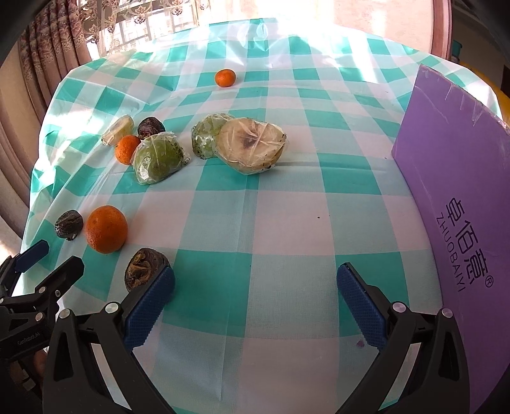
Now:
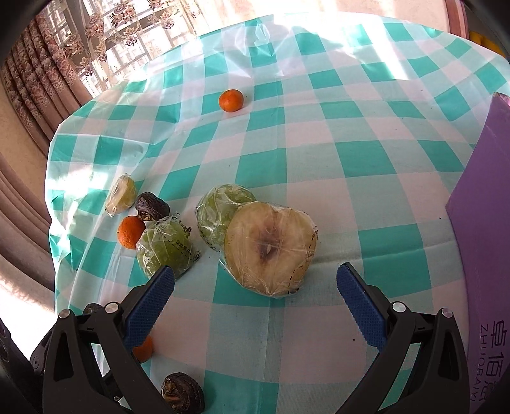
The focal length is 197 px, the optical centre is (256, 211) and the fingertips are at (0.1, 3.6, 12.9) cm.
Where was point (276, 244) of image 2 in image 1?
[256, 138]
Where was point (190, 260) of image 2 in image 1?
[181, 162]
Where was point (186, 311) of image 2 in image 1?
[170, 200]
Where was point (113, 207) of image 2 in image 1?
[112, 136]
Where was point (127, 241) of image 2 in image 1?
[124, 152]
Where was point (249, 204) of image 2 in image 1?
[238, 119]
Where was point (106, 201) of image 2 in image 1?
[103, 135]
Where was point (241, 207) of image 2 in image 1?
[232, 120]
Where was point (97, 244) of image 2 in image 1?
[84, 170]
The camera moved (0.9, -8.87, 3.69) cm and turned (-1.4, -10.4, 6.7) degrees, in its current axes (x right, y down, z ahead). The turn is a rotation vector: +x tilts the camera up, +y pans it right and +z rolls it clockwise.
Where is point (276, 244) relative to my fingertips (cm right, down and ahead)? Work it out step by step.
Same point in image 1: (256, 138)
Lens distortion: small
Corrected for the turn = (256, 138) rotated by (1.4, 10.4, -6.7) degrees = (283, 130)
Disparity in y = 130 − 244 = -114 px
Pixels from centre = 130 − 211 = -81 px
Depth = (focal length × move down − pixels from centre × move ahead) / disparity = (197 × (-8.87) − (-81) × 3.69) / (-114) = (-1747.39 − (-298.89)) / (-114) = -1448.5 / (-114) = 12.7 cm
Right of the camera = (x − centre x) × depth / focal length = (276 − 256) × 12.7 / 197 = 1.3 cm
Down from the camera = (y − centre y) × depth / focal length = (244 − 211) × 12.7 / 197 = 2.1 cm
From the fingertips = (right, down, depth) − fingertips = (1.3, 2.1, 12.7) − (0.1, 3.6, 12.9) = (1.2, -1.5, -0.2) cm
Between the fingers? maybe
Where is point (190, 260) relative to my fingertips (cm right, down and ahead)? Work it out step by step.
Same point in image 1: (181, 162)
Lens distortion: small
Corrected for the turn = (181, 162) rotated by (1.4, 10.4, -6.7) degrees = (214, 166)
Disparity in y = 166 − 260 = -94 px
Pixels from centre = 166 − 211 = -45 px
Depth = (focal length × move down − pixels from centre × move ahead) / disparity = (197 × (-8.87) − (-45) × 3.69) / (-94) = (-1747.39 − (-166.05)) / (-94) = -1581.34 / (-94) = 16.8 cm
Right of the camera ≈ -6.0 cm
Down from the camera ≈ 4.4 cm
From the fingertips = (right, down, depth) − fingertips = (-6.0, 4.4, 16.8) − (0.1, 3.6, 12.9) = (-6.1, 0.8, 3.9) cm
Between the fingers? no
